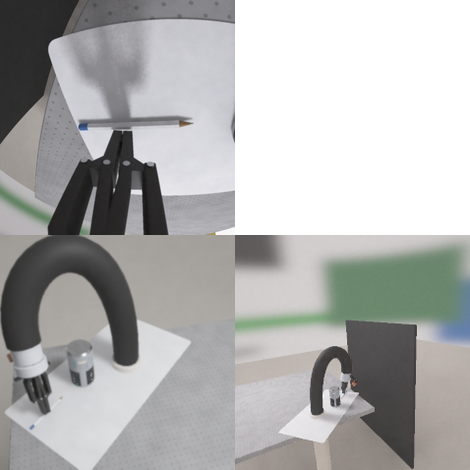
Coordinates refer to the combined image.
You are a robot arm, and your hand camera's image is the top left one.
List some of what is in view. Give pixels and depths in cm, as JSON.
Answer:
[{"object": "pencil", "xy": [133, 125], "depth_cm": 14.0}]

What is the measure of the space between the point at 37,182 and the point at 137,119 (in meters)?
0.404

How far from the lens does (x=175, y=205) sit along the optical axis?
0.278m

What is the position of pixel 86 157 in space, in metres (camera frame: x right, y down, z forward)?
(-0.045, 0.057, 0.209)

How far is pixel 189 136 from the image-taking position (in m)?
0.142

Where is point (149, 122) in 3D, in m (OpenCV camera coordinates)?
(0.029, 0.005, 0.136)

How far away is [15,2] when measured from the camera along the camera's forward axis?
267 mm

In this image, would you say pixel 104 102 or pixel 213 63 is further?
pixel 104 102

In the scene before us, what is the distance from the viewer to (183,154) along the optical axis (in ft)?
0.528

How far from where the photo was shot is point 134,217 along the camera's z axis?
40.2 centimetres

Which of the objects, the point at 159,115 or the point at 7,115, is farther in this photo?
the point at 7,115

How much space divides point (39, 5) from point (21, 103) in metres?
0.534

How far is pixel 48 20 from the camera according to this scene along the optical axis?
0.493m

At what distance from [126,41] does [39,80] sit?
869 mm

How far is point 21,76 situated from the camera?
0.576 m

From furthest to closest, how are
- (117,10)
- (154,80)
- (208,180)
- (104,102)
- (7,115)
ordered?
1. (7,115)
2. (208,180)
3. (104,102)
4. (154,80)
5. (117,10)

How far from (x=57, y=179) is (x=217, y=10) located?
37.8 cm

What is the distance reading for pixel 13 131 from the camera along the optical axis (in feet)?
4.920
